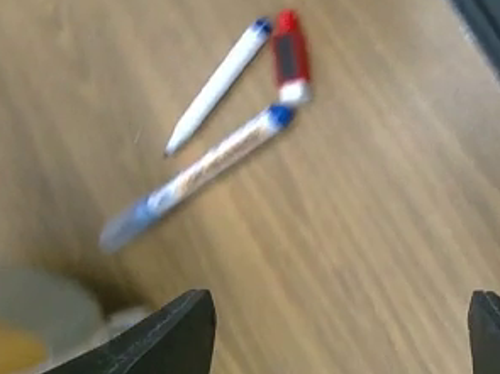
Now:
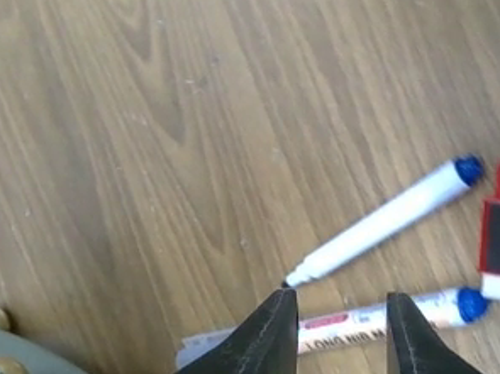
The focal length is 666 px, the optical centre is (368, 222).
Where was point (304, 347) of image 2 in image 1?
[185, 196]
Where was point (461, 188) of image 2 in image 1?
[262, 39]
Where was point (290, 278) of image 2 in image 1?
[168, 147]
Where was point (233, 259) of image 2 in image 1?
[132, 154]
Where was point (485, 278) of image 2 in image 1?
[281, 90]
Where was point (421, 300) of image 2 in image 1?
[250, 125]
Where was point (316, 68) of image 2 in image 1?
[166, 0]
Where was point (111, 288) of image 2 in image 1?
[50, 213]
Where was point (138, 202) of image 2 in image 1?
[63, 137]
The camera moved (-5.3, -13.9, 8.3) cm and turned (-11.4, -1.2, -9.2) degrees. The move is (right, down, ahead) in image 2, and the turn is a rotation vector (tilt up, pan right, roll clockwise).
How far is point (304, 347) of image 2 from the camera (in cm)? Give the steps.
Match in image 1: (185, 196)
Lens distortion: small
With the camera's turn undone = (185, 196) rotated by (11.4, 1.2, 9.2) degrees = (212, 32)
Disparity in y = 32 − 347 = -315 px
Pixels from centre = 32 − 222 = -190 px
Depth = (focal length × move down − pixels from centre × move ahead) / disparity = (666 × (-13.9) − (-190) × 8.3) / (-315) = (-9257.4 − (-1577)) / (-315) = -7680.4 / (-315) = 24.4 cm
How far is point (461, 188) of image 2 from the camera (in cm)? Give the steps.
Match in image 1: (262, 39)
Lens distortion: small
With the camera's turn undone = (262, 39) rotated by (11.4, 1.2, 9.2) degrees = (312, -128)
Disparity in y = -128 − 188 = -316 px
Pixels from centre = -128 − 222 = -350 px
Depth = (focal length × move down − pixels from centre × move ahead) / disparity = (666 × (-13.9) − (-350) × 8.3) / (-316) = (-9257.4 − (-2905)) / (-316) = -6352.4 / (-316) = 20.1 cm
